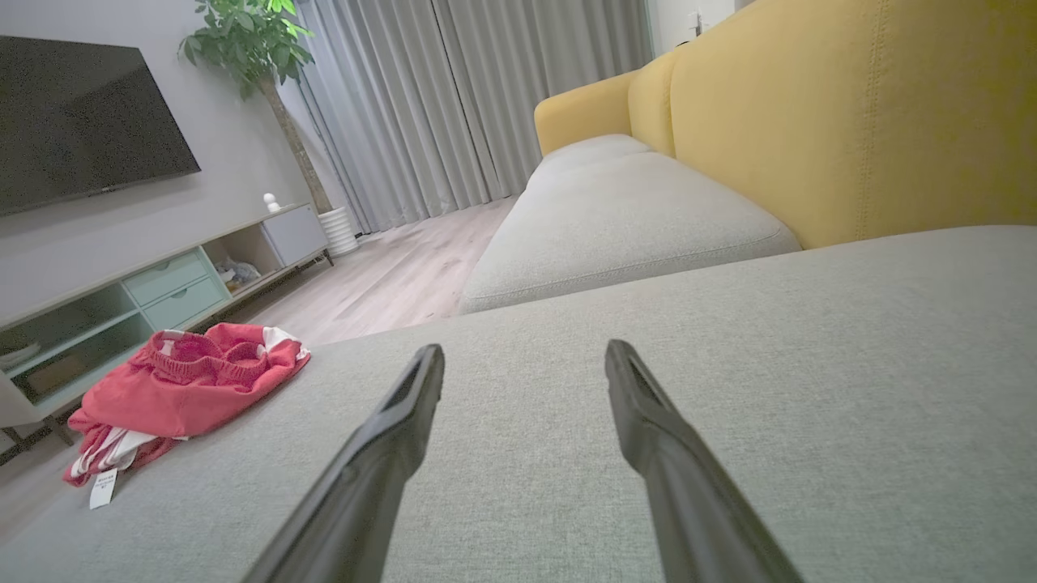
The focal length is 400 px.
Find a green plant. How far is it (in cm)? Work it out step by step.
Location: (246, 39)
Opposite edges: (179, 49), (303, 49)
Apparent size = 303 - 179 = 124 px
True size ~ 77.8 cm
Depth = focal length * true size / apparent size = 400 * 77.8 / 124 = 251.0 cm
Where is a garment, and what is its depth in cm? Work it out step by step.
Location: (196, 377)
Opposite edges: (149, 341), (196, 435)
Apparent size = sqrt((196 - 149)**2 + (435 - 341)**2) = 105 px
True size ~ 10.8 cm
Depth = focal length * true size / apparent size = 400 * 10.8 / 105 = 41.1 cm
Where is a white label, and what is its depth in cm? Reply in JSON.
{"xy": [106, 478], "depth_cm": 36.9}
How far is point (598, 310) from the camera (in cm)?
40.8
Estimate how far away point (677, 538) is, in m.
0.063
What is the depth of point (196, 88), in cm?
262.6
